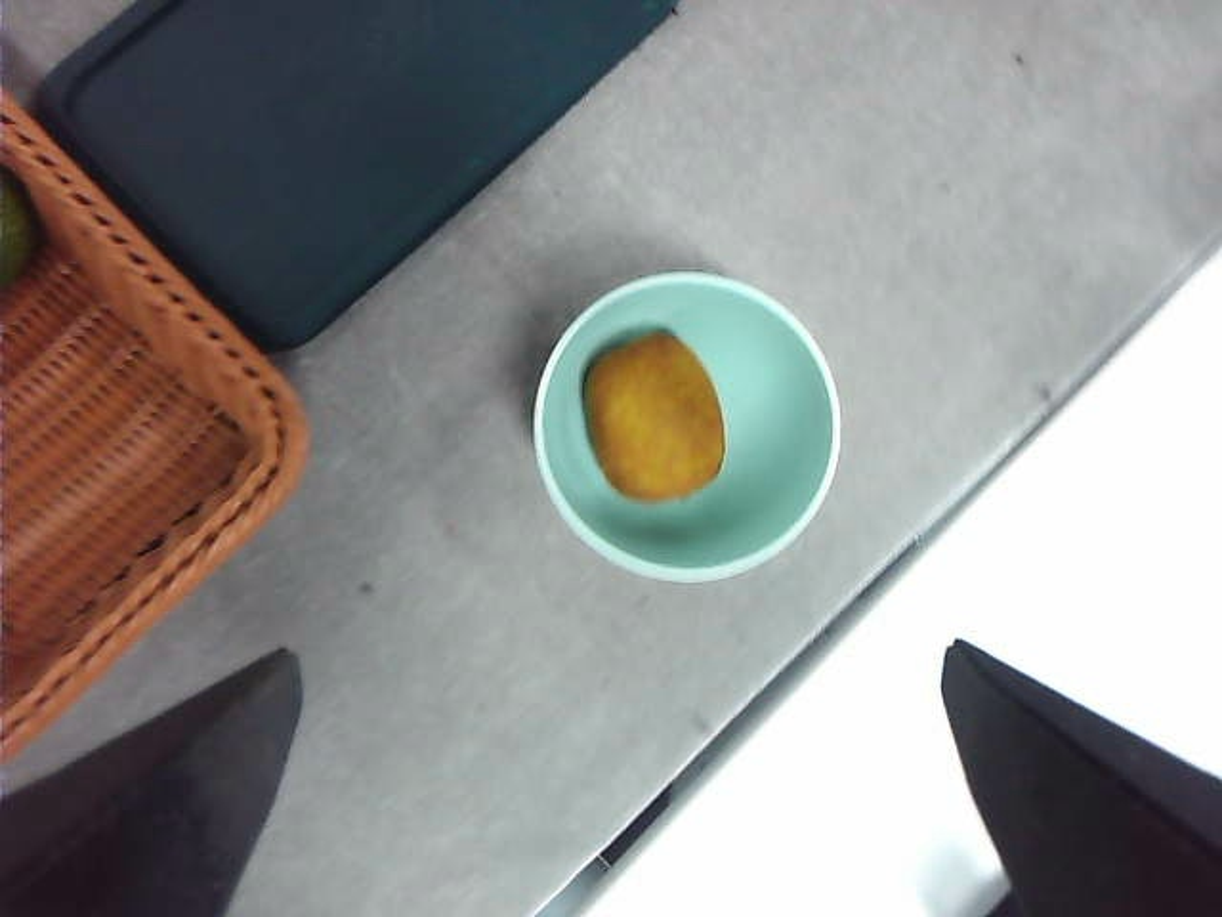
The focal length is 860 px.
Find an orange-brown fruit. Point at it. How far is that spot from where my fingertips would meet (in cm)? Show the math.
Where the fingertips would meet: at (632, 667), depth ~ 12.3 cm
Orange-brown fruit: at (653, 413), depth ~ 34.9 cm
Forward = object depth - fingertip depth = 34.9 - 12.3 = 22.6 cm
Right of the fingertips ~ 1.1 cm
Down from the fingertips ~ -4.8 cm
Total distance = sqrt(forward**2 + right**2 + down**2) = sqrt(22.6**2 + 1.1**2 + (-4.8)**2) = 23.1 cm
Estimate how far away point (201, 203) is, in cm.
38.6
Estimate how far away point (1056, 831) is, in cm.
9.4
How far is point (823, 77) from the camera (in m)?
0.411
